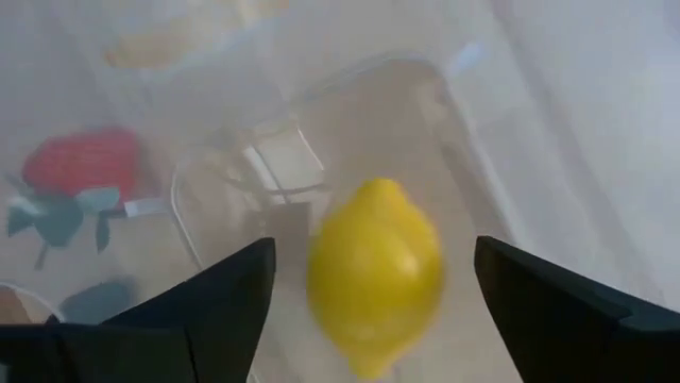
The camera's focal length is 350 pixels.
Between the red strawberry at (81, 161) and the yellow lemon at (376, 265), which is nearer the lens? the yellow lemon
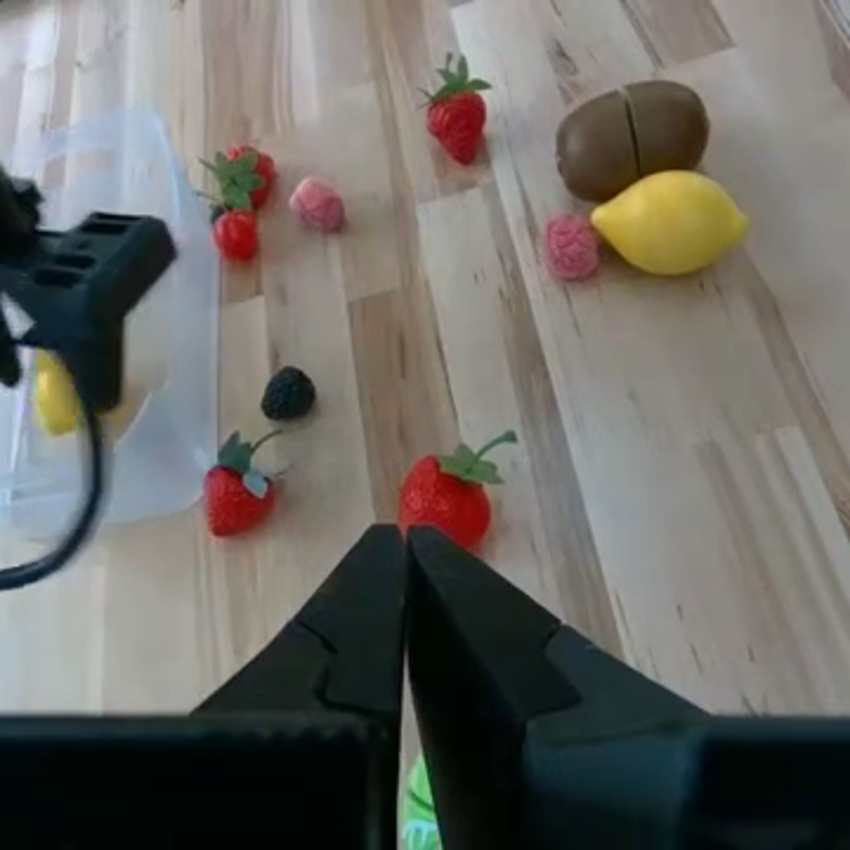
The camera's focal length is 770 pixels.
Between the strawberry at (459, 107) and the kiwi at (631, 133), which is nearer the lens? the kiwi
